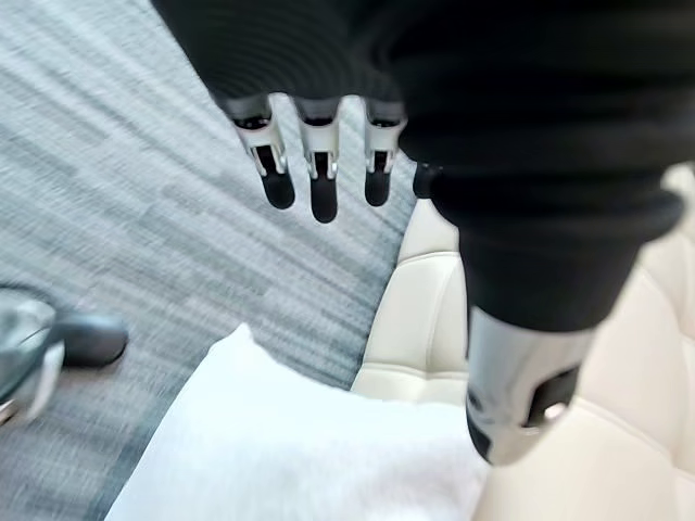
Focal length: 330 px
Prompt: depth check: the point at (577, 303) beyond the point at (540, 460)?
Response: No

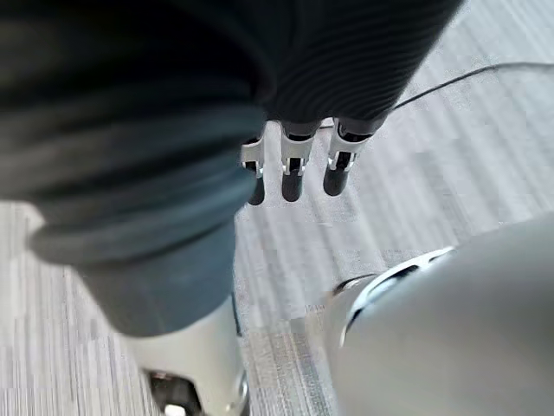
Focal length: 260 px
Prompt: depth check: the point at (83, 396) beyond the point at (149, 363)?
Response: Yes

